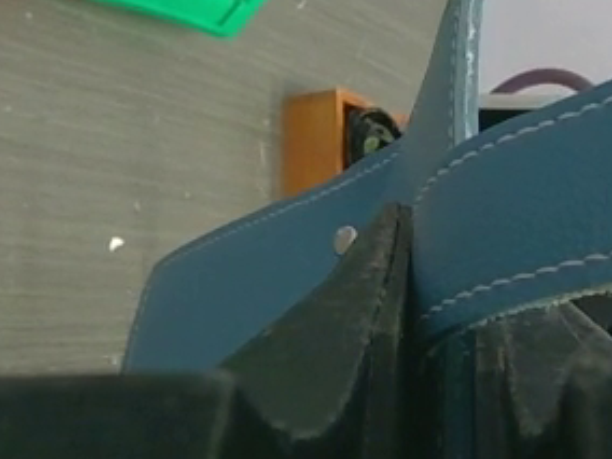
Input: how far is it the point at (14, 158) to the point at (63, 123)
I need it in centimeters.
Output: 3.8 cm or so.
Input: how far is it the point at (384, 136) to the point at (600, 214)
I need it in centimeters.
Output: 58.6 cm or so.
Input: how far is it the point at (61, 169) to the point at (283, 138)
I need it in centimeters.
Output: 20.7 cm or so.
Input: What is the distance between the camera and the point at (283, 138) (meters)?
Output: It's about 0.686 m away.
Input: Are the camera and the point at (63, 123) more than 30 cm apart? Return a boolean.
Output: True
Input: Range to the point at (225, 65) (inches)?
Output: It's 25.1 in away.
